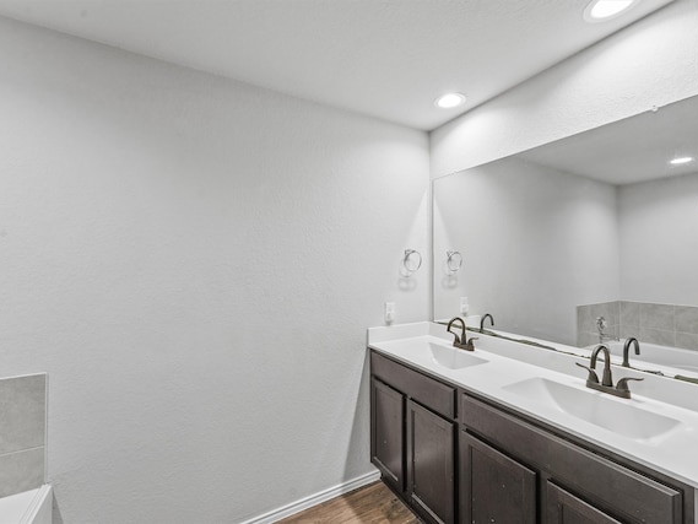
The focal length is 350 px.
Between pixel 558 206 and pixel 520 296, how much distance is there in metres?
0.56

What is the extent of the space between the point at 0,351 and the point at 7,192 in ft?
2.20

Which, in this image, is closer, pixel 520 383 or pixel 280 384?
pixel 520 383

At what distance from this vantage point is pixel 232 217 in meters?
1.97

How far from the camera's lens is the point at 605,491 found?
1066mm

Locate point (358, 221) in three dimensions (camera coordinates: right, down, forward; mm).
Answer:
(70, -276, 2356)

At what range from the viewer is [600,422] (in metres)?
1.45

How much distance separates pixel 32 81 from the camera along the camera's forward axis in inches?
60.9

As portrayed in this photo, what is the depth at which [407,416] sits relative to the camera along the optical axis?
200cm

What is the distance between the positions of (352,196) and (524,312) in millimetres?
1297

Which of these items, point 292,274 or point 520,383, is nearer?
point 520,383

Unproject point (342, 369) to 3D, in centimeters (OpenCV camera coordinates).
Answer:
(-4, 72, 229)

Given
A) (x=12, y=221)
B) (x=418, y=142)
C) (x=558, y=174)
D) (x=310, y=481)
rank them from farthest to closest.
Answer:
(x=418, y=142), (x=310, y=481), (x=558, y=174), (x=12, y=221)

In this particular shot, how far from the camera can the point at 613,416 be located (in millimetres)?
1398

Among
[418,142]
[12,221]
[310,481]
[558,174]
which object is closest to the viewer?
[12,221]

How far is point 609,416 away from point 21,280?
2565 millimetres

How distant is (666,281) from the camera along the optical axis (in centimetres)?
142

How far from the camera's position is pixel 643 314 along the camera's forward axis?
1483mm

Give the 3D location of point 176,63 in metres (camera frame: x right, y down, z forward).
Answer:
(-0.90, -1.03, 1.83)

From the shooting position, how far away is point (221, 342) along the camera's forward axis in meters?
1.93

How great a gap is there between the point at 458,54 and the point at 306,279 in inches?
58.2

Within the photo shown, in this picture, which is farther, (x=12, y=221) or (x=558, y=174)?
(x=558, y=174)

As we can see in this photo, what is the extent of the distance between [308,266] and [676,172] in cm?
184
